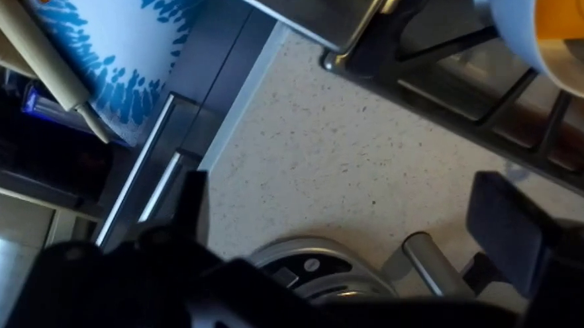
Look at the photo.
### Which is nearer to us in this shot, point (29, 94) or the silver cylinder at (434, 264)? Tell me briefly.
Pretty sure it's the silver cylinder at (434, 264).

### For this image, determine the depth of point (320, 281). Measure in cm. Tell me briefly.
49.0 cm or so.

### Need depth of the desk at (328, 161) from the camera. Measure in cm. Tell me briefly.
Looks like 44.9 cm.

